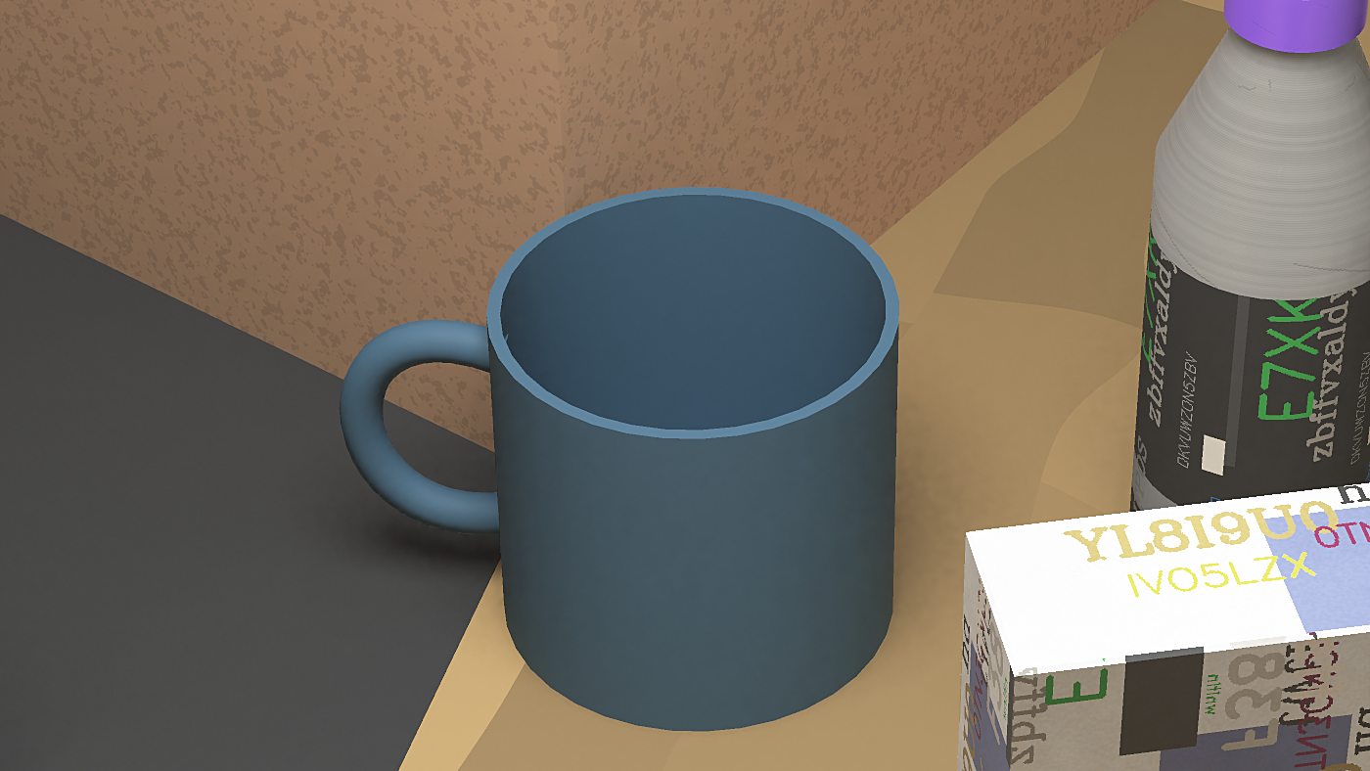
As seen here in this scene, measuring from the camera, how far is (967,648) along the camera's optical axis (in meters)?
0.70

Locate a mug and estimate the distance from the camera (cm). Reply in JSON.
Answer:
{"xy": [674, 521], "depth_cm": 86.2}

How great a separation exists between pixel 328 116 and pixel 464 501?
10.0cm

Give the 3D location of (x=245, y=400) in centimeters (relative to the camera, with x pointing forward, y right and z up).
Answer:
(99.6, -11.0, -0.4)

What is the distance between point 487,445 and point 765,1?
0.423 feet

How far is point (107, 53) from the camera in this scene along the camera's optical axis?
39.06 inches

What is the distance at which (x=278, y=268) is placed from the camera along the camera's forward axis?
3.263ft

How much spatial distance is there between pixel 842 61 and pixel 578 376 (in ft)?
0.38

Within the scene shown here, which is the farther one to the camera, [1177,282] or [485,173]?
[485,173]

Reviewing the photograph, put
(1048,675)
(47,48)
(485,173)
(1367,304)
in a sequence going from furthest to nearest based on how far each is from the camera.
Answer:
1. (47,48)
2. (485,173)
3. (1367,304)
4. (1048,675)

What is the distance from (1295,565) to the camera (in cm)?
67.9

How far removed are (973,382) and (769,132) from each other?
3.24 inches

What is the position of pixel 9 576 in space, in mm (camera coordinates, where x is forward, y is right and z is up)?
(946, -160, -45)

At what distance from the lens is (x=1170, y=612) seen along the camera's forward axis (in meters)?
0.67

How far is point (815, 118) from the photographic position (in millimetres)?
994

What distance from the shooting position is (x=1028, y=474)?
969 mm

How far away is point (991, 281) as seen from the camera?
1.03 m

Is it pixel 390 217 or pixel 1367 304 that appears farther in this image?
pixel 390 217
